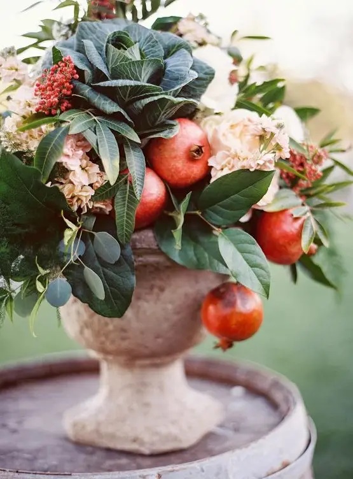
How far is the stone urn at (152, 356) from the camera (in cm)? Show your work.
Edges: (142, 230), (142, 453)
Real size ≈ 31.8 cm
Size in pixels = 453 - 230 = 223 px
Focal length ≈ 540 px
Distance = focal length * real size / size in pixels = 540 * 31.8 / 223 = 77.0 cm
